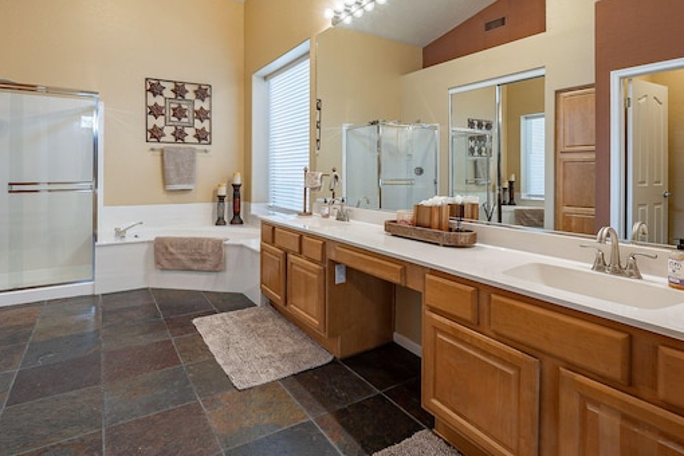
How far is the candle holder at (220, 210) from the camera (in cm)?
439.5
